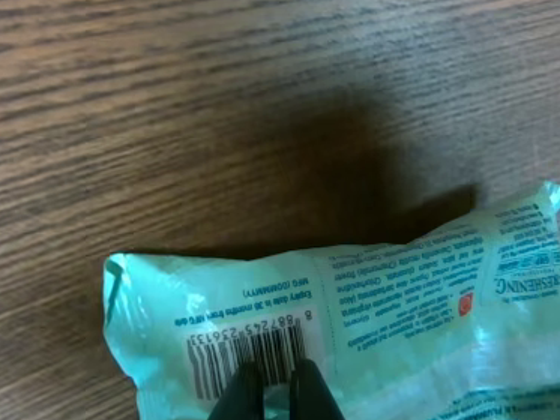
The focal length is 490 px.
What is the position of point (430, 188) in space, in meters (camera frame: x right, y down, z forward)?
(0.044, -0.006, 0.142)

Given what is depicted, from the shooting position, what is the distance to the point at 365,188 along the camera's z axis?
0.430 ft

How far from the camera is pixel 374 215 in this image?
0.440 feet

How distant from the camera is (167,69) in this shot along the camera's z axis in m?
0.10

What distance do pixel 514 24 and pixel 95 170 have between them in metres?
0.13

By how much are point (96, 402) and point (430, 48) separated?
122 millimetres

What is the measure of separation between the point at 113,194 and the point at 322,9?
0.06 m

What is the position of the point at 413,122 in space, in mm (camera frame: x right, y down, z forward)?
(37, -24, 134)

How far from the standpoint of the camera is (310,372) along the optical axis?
86mm

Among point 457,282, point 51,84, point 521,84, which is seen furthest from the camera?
point 521,84

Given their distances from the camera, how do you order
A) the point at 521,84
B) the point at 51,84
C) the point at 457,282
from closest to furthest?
the point at 51,84
the point at 457,282
the point at 521,84

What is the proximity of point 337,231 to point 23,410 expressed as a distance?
0.08 m

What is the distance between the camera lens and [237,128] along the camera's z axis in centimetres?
11.1

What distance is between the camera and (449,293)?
0.378ft

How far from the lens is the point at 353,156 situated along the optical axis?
0.13 metres

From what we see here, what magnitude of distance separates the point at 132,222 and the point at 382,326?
5.8cm

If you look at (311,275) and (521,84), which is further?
(521,84)

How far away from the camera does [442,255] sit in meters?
0.11

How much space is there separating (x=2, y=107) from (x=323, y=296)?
0.07 meters

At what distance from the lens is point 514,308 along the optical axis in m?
0.12

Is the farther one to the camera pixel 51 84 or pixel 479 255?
pixel 479 255

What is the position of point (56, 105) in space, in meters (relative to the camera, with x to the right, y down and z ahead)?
(-0.043, -0.020, 0.093)

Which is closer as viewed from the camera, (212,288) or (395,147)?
(212,288)
